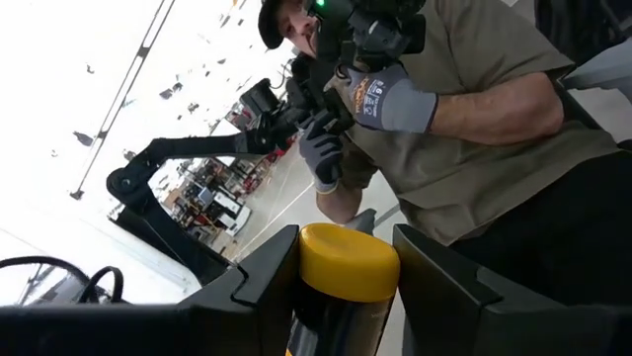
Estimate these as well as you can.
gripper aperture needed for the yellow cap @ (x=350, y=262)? 3 cm
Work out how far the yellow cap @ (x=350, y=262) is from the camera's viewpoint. 9 cm
